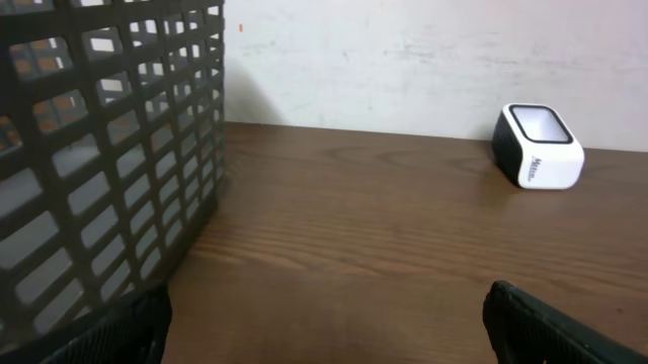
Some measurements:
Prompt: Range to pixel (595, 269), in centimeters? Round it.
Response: Around 34 centimeters.

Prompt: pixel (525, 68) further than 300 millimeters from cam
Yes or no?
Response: Yes.

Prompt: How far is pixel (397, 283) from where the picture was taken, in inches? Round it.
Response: Around 12 inches.

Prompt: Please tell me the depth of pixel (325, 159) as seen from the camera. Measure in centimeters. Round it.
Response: Around 52 centimeters.

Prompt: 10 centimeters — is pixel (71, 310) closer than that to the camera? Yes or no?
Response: No.

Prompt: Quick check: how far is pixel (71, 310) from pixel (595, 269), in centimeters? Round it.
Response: Around 45 centimeters.

